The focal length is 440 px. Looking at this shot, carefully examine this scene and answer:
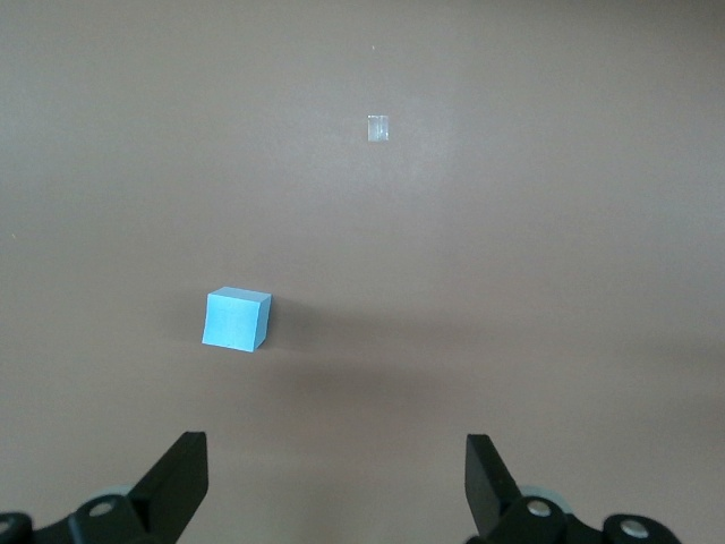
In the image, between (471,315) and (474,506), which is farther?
(471,315)

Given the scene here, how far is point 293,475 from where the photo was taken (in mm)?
621

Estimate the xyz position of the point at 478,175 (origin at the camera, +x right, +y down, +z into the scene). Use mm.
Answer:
(143, -129, 556)

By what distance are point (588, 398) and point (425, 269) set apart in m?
0.292

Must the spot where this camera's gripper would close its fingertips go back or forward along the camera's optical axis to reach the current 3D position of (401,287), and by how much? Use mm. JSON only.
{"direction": "forward", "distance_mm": 415}

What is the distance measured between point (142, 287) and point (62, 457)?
276mm

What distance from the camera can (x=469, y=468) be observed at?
0.147m

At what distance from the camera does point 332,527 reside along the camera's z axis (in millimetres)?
628

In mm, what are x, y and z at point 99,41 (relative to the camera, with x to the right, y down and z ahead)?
(-325, -287, 530)

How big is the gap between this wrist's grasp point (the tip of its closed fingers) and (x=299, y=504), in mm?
540

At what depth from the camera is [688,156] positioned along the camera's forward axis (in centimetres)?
55.1

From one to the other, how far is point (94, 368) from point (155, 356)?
0.087 m

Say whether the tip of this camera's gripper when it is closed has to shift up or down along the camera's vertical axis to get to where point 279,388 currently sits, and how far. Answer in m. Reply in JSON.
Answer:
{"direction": "down", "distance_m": 0.090}

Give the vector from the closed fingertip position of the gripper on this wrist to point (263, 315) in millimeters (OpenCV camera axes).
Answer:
(-117, -14, 380)

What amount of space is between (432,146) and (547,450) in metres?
0.448

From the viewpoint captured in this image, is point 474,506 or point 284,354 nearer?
point 474,506

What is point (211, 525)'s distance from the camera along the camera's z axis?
62.4 centimetres

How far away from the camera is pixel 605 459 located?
2.023 feet

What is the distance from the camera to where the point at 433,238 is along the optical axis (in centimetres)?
56.9

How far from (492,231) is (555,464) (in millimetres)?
344

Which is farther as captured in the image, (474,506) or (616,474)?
(616,474)

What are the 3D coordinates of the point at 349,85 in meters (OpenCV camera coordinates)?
(-0.020, -0.235, 0.539)

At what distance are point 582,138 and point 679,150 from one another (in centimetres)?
12.4

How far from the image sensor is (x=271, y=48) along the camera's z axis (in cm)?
53.2

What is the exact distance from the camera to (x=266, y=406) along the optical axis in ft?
1.986
